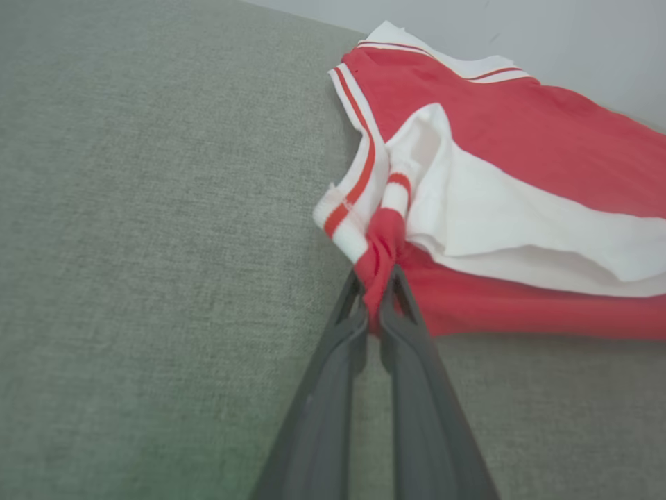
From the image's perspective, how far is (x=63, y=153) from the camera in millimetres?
152

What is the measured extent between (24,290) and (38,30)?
0.638 ft

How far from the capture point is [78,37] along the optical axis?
0.216 m

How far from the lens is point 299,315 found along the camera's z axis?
4.94 inches

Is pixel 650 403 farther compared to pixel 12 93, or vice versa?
pixel 12 93

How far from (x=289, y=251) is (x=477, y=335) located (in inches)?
3.31

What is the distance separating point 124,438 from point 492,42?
2.046 feet

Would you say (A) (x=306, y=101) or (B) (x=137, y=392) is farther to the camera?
(A) (x=306, y=101)

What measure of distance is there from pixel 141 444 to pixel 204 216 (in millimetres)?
83

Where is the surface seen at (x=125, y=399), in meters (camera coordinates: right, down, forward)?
(-0.062, 0.045, 0.104)

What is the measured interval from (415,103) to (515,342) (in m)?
0.164

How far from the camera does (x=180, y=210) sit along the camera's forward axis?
0.143 m

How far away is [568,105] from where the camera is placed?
0.273 meters

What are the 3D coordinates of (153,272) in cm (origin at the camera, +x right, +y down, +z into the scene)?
(-6.4, 0.8, 12.7)

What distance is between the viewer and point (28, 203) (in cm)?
13.5

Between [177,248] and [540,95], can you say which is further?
[540,95]

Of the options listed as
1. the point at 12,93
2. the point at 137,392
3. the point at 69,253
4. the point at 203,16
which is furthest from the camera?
the point at 203,16

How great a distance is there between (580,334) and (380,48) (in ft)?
0.766

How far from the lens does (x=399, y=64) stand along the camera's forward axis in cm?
25.2

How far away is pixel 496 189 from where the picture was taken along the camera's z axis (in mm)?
151

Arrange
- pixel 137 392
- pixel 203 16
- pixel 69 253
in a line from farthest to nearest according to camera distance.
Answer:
pixel 203 16 → pixel 69 253 → pixel 137 392

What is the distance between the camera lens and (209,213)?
14.4cm

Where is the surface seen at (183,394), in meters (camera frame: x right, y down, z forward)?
(-0.046, 0.045, 0.107)
